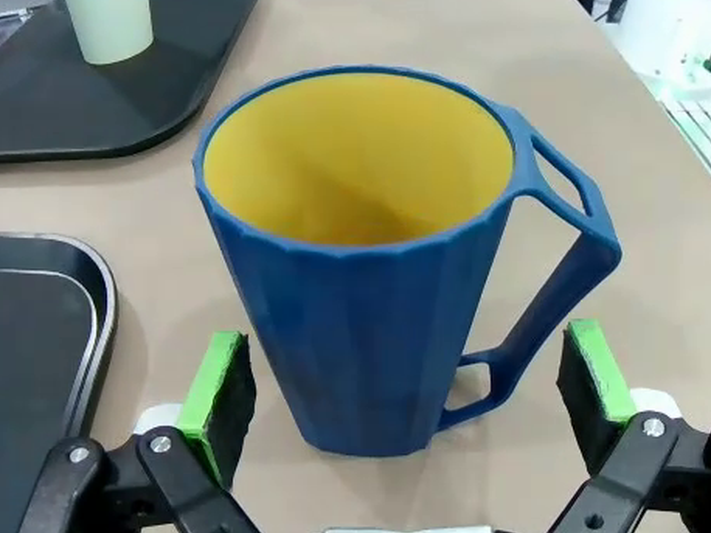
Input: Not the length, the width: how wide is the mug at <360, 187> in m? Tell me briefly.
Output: A grasp on the mug at <360, 187> requires a jaw opening of about 0.09 m.
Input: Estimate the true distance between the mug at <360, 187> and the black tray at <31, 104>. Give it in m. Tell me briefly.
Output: The distance from the mug at <360, 187> to the black tray at <31, 104> is 0.34 m.
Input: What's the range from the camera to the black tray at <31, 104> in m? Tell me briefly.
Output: From the lens, the black tray at <31, 104> is about 0.37 m away.
